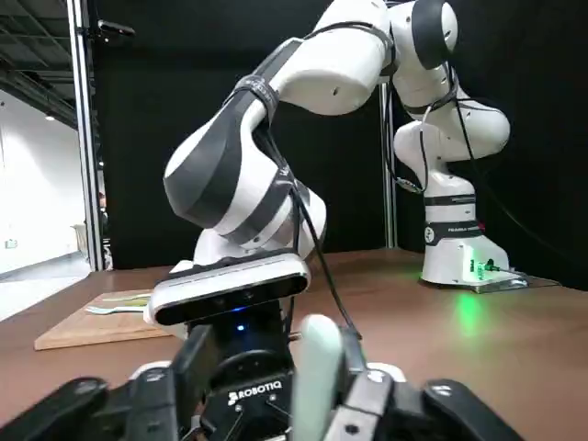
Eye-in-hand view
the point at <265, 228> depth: 35.1 cm
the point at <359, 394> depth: 9.5 cm
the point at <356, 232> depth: 145.3 cm
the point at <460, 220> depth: 77.2 cm
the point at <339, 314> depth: 66.0 cm
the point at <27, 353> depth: 54.7 cm
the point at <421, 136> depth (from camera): 78.0 cm
